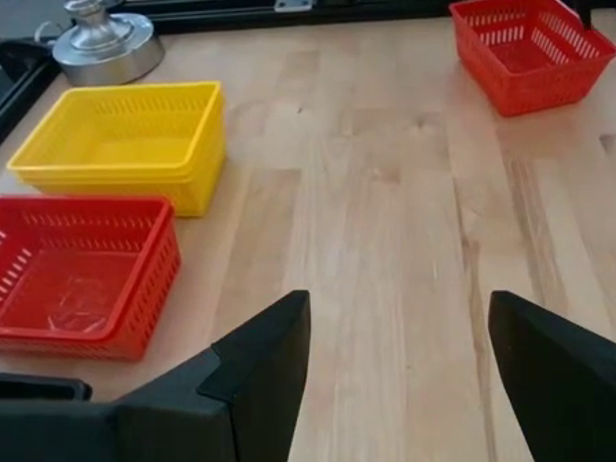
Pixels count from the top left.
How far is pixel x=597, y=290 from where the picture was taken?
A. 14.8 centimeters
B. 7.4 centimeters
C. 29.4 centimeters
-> C. 29.4 centimeters
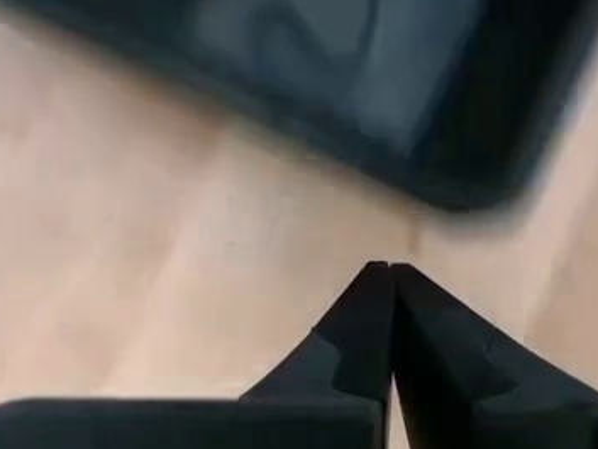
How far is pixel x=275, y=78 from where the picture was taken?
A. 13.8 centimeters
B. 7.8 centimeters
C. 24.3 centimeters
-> A. 13.8 centimeters
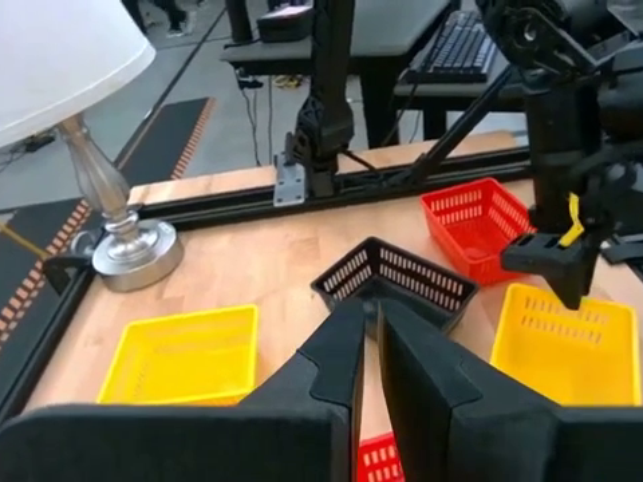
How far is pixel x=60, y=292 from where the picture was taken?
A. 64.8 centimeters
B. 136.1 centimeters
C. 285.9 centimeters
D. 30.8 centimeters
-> A. 64.8 centimeters
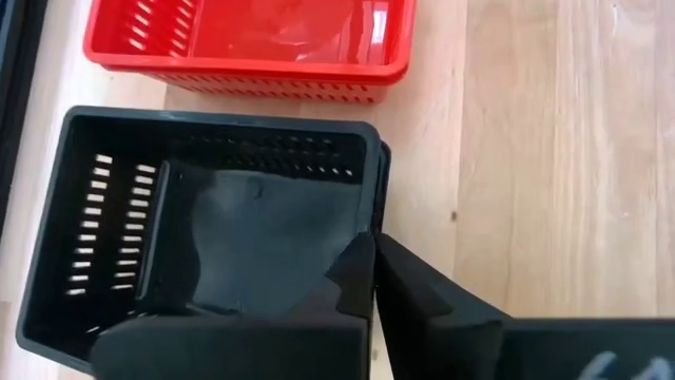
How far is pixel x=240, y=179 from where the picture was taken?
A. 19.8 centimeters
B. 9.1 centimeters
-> A. 19.8 centimeters
